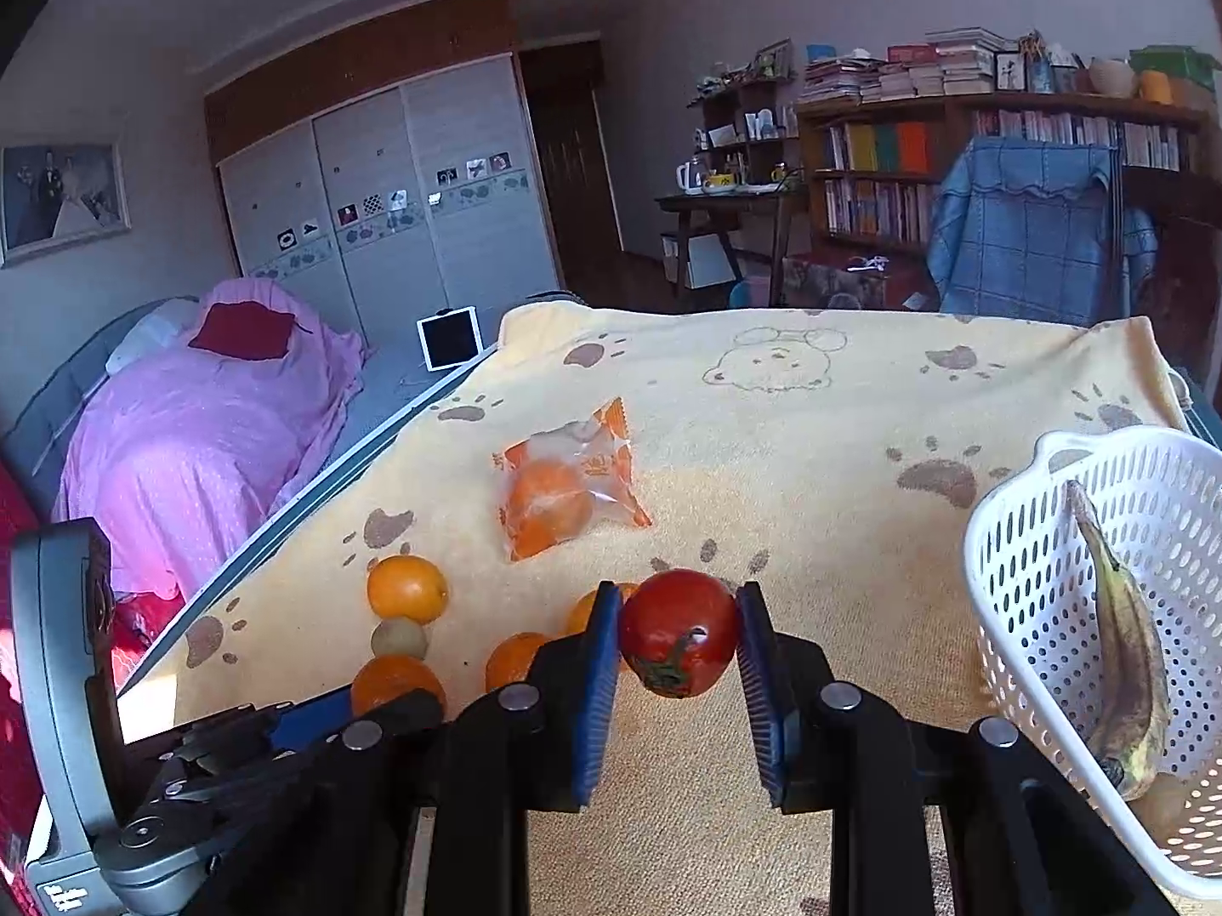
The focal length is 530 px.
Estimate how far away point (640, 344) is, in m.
0.481
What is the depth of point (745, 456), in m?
0.314
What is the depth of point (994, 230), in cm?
104.5
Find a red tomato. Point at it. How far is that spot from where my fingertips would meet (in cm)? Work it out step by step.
Where the fingertips would meet: pixel (679, 613), depth ≈ 12.9 cm
Red tomato: pixel (678, 630), depth ≈ 11.1 cm
Forward = object depth - fingertip depth = 11.1 - 12.9 = -1.8 cm
Right of the fingertips ≈ 0.0 cm
Down from the fingertips ≈ -0.1 cm
Total distance = √(forward² + right² + down²) = √((-1.8)² + 0.0² + (-0.1)²) = 1.8 cm
